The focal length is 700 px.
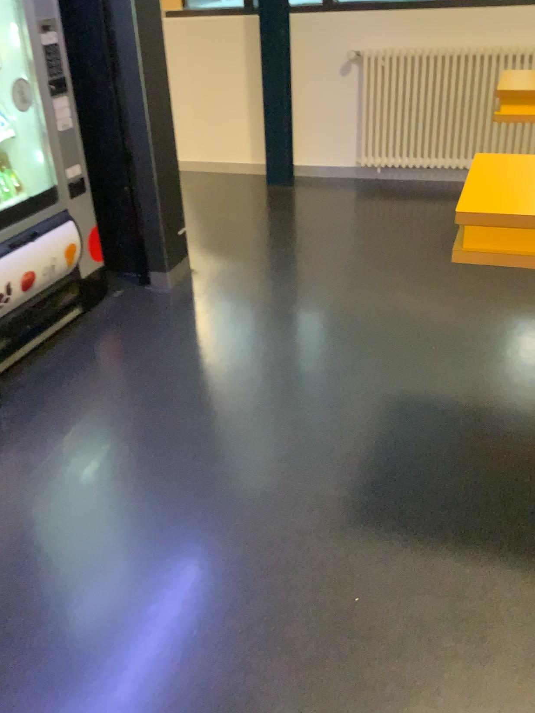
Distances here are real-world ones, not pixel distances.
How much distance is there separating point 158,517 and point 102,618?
14.0 inches

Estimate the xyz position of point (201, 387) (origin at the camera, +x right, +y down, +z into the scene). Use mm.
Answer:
(-248, 114, 2597)

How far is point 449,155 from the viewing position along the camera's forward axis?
4.55 metres

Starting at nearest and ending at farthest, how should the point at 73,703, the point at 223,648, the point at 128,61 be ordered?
the point at 73,703
the point at 223,648
the point at 128,61

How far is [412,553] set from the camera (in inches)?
73.1

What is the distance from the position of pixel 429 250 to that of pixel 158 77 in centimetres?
161

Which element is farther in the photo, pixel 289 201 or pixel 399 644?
pixel 289 201

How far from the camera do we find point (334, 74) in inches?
180

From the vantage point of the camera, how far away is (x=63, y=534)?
6.44 ft

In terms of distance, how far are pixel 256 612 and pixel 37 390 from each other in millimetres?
1328

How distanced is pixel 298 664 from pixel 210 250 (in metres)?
2.52

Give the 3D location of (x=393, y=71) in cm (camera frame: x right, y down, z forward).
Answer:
(81, -183, 442)

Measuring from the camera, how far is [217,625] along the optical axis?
1.69 m

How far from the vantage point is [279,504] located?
2036 mm

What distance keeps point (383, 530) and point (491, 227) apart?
874 millimetres

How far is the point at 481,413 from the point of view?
2.37m

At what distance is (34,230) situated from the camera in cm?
277

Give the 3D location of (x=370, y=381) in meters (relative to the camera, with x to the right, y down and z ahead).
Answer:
(0.38, 0.09, 2.59)

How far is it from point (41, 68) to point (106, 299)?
1.08 m

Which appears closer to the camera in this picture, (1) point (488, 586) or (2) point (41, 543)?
(1) point (488, 586)

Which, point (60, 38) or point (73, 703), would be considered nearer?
point (73, 703)

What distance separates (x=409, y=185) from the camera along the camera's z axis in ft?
15.1

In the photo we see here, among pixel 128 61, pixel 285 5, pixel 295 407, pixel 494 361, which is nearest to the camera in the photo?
pixel 295 407
